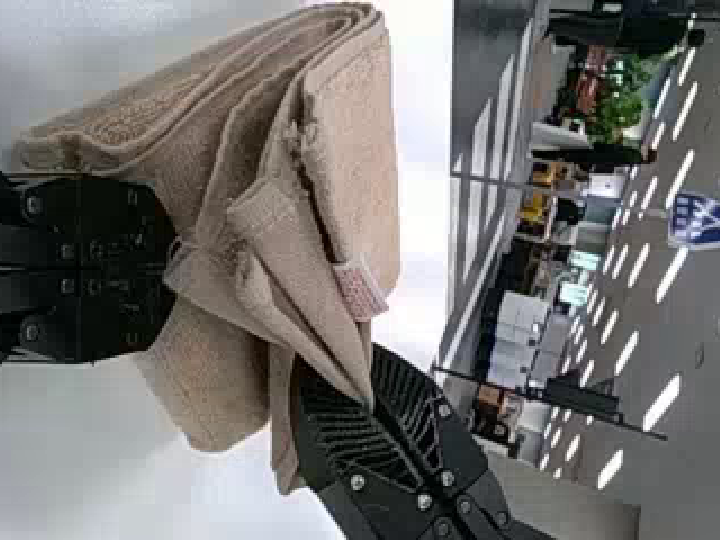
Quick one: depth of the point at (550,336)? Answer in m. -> 8.858 m
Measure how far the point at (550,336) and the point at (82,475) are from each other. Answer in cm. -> 941.5 cm
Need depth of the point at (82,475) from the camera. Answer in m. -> 0.201 m
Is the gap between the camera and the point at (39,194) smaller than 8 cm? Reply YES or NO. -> NO
